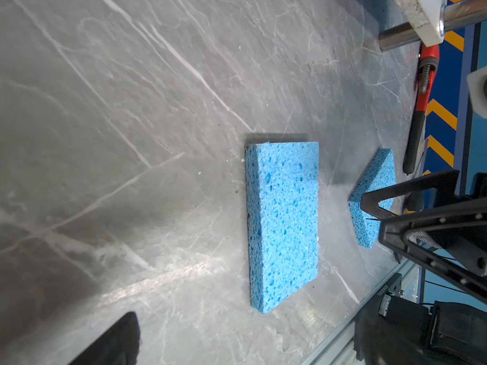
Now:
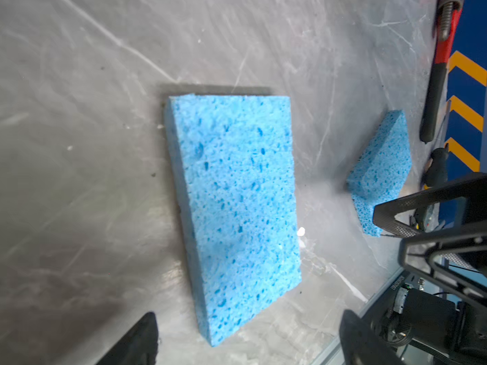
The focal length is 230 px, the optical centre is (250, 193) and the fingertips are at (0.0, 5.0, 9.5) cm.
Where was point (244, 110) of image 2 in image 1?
[293, 152]
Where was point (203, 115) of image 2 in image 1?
[272, 155]
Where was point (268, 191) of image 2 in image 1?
[302, 207]
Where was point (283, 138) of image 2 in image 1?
[313, 170]
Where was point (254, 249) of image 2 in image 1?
[291, 247]
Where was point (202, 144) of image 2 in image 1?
[269, 174]
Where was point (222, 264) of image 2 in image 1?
[273, 255]
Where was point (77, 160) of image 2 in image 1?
[202, 181]
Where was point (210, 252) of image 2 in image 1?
[268, 246]
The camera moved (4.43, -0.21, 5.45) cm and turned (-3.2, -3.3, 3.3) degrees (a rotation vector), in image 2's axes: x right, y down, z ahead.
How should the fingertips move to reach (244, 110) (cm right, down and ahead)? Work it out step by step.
Same point in image 1: (293, 152)
Lens distortion: small
Without the rotation = (293, 152) rotated by (3.2, 3.3, -3.3) degrees = (305, 135)
Parallax in x = 305 - 244 = 61 px
Pixels from centre = 305 - 250 = 55 px
Depth = (focal length * move right - pixels from centre * move ahead) / parallax = (230 * 4.43 - 55 * 5.45) / 61 = (1018.9 - 299.75) / 61 = 719.15 / 61 = 11.8 cm
Right of the camera: about -0.3 cm
Down from the camera: about -4.0 cm
Offset = (right, down, depth) - fingertips = (-0.3, -4.0, 11.8) - (0.0, 5.0, 9.5) = (-0.3, -9.0, 2.3) cm
Between the fingers? no
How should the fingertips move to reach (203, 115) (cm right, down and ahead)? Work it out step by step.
Same point in image 1: (272, 155)
Lens distortion: small
Without the rotation = (272, 155) rotated by (3.2, 3.3, -3.3) degrees = (283, 140)
Parallax in x = 283 - 203 = 80 px
Pixels from centre = 283 - 250 = 33 px
Depth = (focal length * move right - pixels from centre * move ahead) / parallax = (230 * 4.43 - 33 * 5.45) / 80 = (1018.9 - 179.85) / 80 = 839.05 / 80 = 10.5 cm
Right of the camera: about -2.2 cm
Down from the camera: about -3.4 cm
Offset = (right, down, depth) - fingertips = (-2.2, -3.4, 10.5) - (0.0, 5.0, 9.5) = (-2.2, -8.4, 1.0) cm
Between the fingers? no
